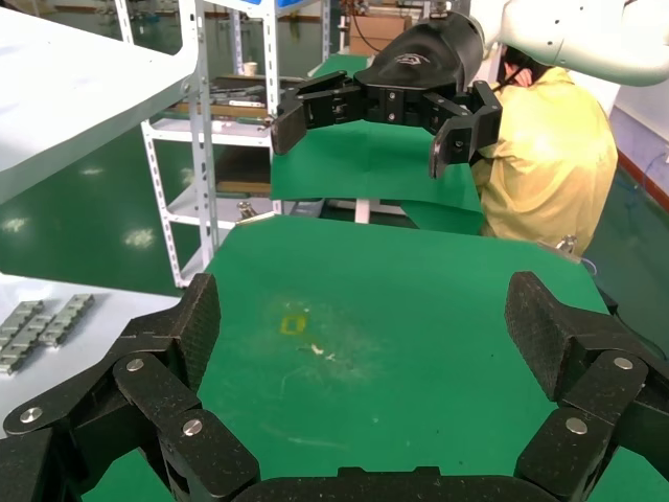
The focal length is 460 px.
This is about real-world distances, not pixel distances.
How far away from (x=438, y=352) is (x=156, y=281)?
1.884 meters

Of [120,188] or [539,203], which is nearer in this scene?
[539,203]

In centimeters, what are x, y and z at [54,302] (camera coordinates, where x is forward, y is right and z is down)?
(82.6, -51.5, 9.5)

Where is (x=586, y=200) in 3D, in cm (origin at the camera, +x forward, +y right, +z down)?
(156.7, 86.7, -17.4)

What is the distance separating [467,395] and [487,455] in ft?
0.250

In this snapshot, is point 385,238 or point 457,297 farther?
point 385,238

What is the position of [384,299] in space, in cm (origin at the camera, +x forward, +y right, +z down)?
(67.1, 7.3, 7.2)

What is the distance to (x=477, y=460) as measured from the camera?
454 mm

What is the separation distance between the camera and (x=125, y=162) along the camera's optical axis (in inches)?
131.06

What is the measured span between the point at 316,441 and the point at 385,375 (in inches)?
4.82

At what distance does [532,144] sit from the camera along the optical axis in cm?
149.1

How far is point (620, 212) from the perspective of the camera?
10.421 feet

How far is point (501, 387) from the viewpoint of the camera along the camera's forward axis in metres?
0.537

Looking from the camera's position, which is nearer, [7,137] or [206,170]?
[7,137]

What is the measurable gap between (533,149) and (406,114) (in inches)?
51.30

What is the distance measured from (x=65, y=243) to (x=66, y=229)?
0.142 m

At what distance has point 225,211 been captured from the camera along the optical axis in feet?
6.555

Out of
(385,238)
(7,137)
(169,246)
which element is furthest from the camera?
(169,246)

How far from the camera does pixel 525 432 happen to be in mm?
486

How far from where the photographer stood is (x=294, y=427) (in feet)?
1.563

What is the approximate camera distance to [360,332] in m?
0.607

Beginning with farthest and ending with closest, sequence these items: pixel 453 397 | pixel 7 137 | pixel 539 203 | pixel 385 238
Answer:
pixel 539 203 > pixel 385 238 > pixel 453 397 > pixel 7 137

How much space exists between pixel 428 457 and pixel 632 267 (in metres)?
2.682
